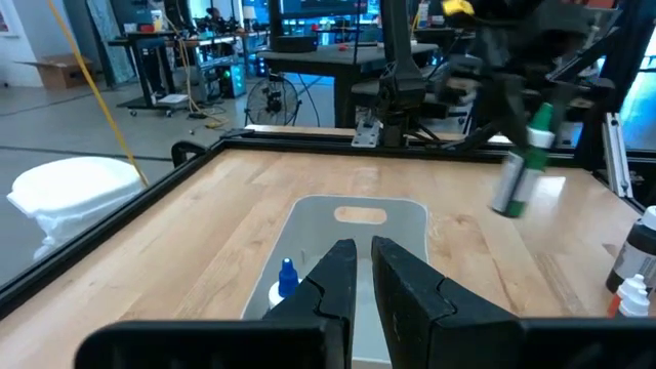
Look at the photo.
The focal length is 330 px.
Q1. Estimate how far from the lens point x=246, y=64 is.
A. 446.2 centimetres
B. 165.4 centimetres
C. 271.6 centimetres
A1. A

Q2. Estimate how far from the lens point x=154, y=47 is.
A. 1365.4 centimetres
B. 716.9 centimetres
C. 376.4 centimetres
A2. C

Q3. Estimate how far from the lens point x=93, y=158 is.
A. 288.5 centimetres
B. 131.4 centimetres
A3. B

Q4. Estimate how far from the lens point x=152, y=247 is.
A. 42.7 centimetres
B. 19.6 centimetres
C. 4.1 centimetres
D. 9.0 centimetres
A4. A

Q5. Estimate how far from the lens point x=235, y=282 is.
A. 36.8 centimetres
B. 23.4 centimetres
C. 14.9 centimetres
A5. A

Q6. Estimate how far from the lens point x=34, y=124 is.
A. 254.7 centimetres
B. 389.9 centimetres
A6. B

